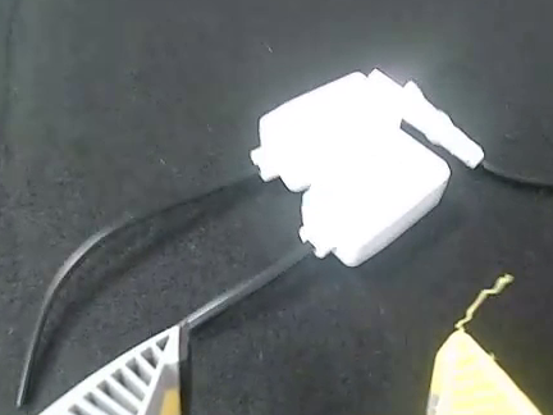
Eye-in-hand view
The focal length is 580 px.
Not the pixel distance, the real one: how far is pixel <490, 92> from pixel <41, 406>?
0.227 m
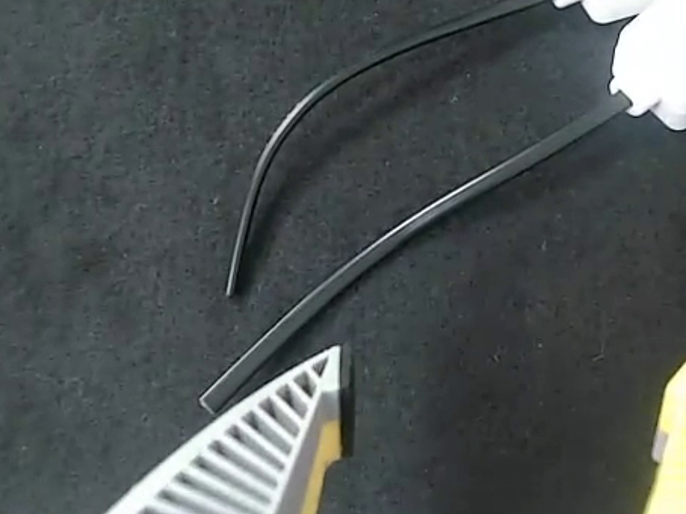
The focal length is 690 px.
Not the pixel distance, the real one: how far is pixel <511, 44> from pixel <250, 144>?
0.082 m
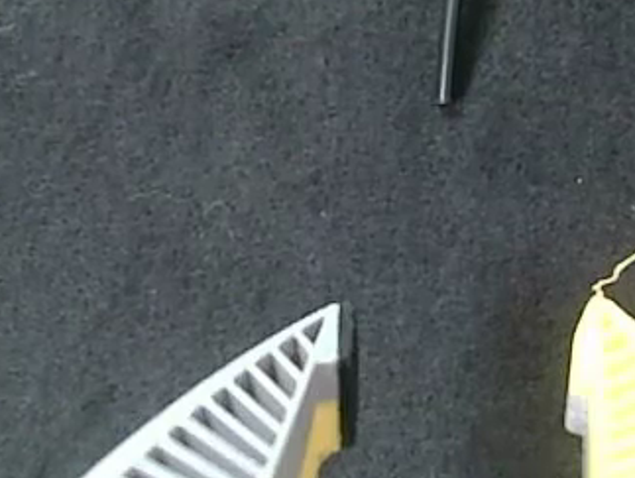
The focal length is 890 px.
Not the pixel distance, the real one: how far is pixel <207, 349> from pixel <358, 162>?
0.045 m
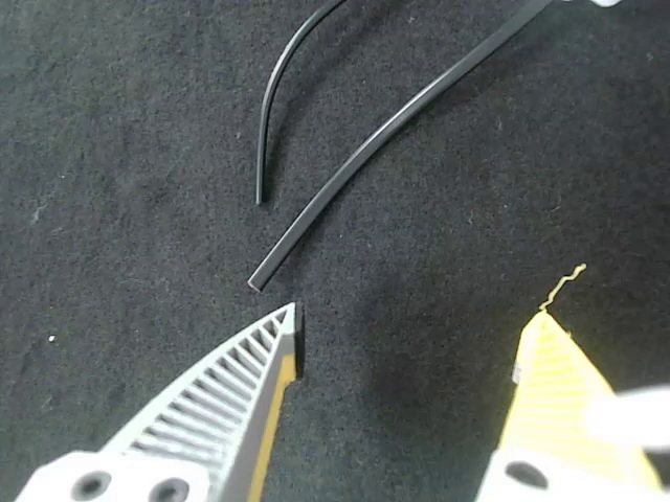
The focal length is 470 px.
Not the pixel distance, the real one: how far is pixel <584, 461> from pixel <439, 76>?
0.122 m
